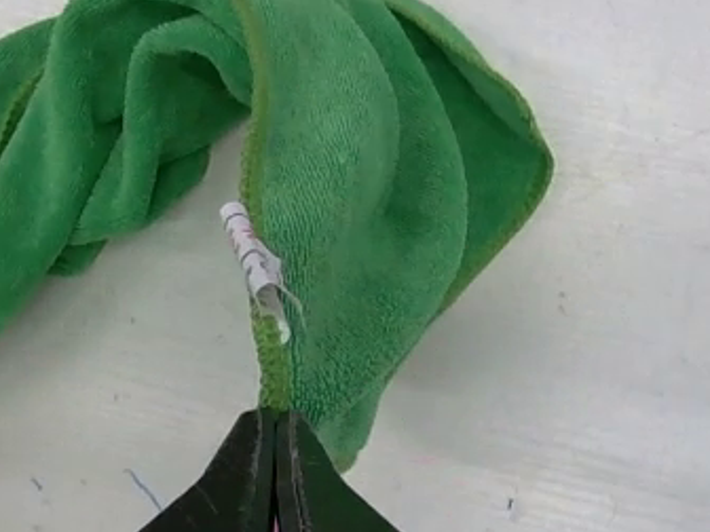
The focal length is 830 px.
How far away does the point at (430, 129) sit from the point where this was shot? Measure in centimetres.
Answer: The depth is 25.7 centimetres.
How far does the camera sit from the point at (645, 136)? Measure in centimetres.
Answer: It's about 29.3 centimetres away.
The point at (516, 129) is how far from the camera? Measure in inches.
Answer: The camera is 11.0 inches from the point at (516, 129).
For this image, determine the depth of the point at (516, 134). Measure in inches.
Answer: Maybe 11.1 inches.
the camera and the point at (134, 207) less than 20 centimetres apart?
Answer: Nope
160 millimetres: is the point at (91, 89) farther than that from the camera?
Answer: Yep
